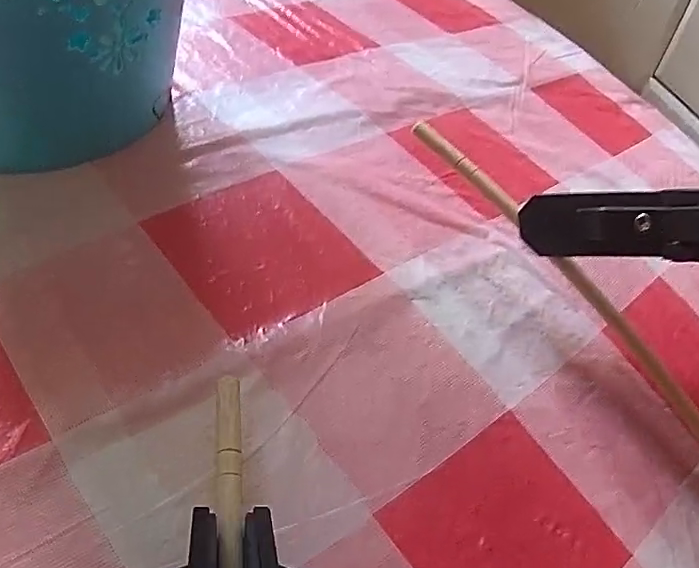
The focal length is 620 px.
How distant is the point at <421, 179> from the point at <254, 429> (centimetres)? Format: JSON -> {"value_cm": 12.6}
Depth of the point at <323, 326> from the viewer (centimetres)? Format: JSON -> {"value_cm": 17.8}
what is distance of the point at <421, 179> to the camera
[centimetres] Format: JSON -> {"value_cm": 23.6}
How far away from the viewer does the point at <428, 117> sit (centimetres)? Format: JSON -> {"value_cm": 26.7}
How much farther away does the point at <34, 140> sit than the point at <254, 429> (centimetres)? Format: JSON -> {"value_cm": 3.4}
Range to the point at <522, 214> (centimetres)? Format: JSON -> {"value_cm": 19.0}
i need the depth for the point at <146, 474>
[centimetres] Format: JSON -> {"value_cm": 13.6}
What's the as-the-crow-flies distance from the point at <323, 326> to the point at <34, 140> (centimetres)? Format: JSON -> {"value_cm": 11.5}
